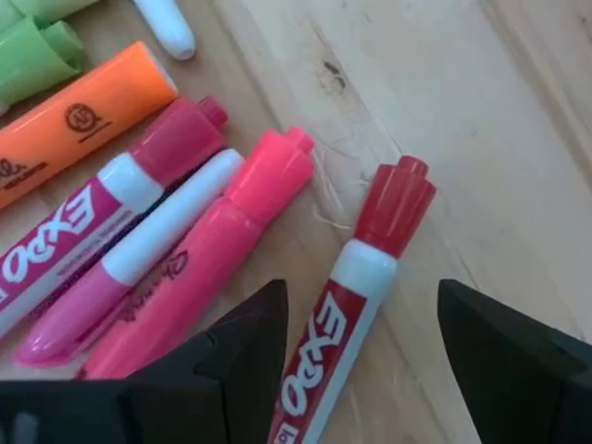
* **the red marker at (353, 302) to pixel (422, 146) dist:** 0.06 m
* **the red marker at (353, 302) observed depth:** 0.11 m
* **viewer distance to pixel (579, 48):** 0.12 m
* **camera-to-pixel (80, 216) distance:** 0.12 m
* **pixel (422, 146) depth from viewpoint:** 0.13 m
* **range to pixel (301, 324):** 0.13 m
